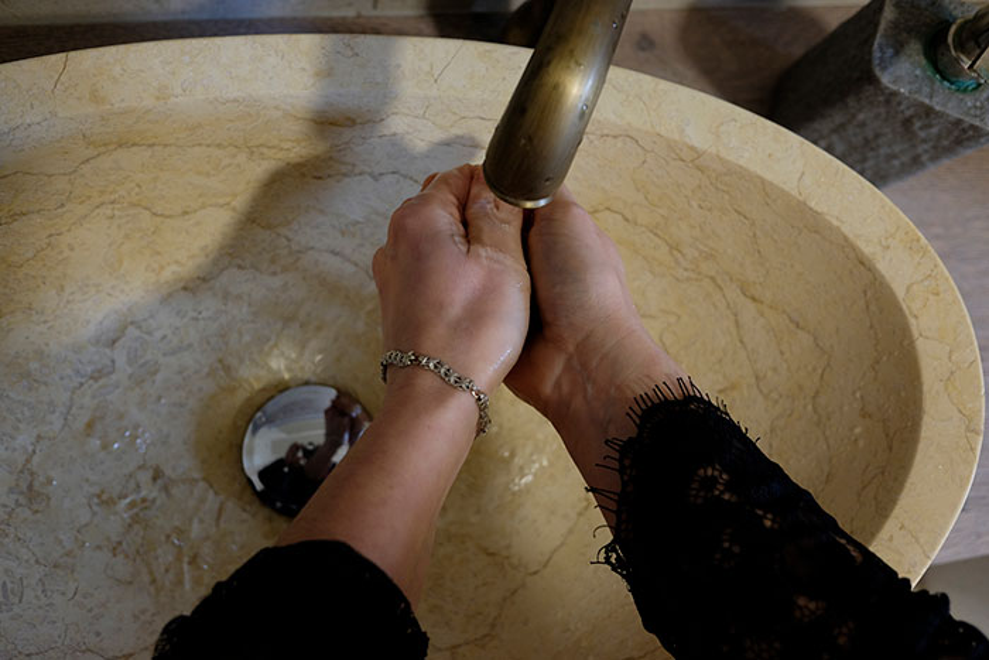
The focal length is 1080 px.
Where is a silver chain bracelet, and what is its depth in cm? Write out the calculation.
Pixel: (444, 375)
Edge pixels: (389, 351), (490, 419)
Size in pixels = √((490 - 389)² + (419 - 351)²) = 122 px
Physical size ≈ 6.2 cm
Depth = focal length · physical size / size in pixels = 1080 · 6.2 / 122 = 54.9 cm
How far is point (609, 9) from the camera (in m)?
0.397
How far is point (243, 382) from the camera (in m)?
0.628
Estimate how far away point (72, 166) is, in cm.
54.0
